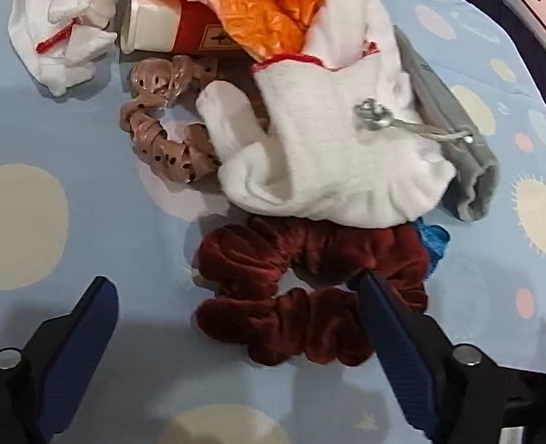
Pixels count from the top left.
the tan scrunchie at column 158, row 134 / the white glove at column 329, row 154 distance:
7.2 cm
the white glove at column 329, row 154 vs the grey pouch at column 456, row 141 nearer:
the white glove
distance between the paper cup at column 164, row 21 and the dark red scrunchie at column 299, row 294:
11.6 cm
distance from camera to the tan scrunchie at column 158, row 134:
14.8 cm
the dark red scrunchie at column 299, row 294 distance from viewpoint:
13.1 cm
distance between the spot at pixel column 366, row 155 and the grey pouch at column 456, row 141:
5.3 cm
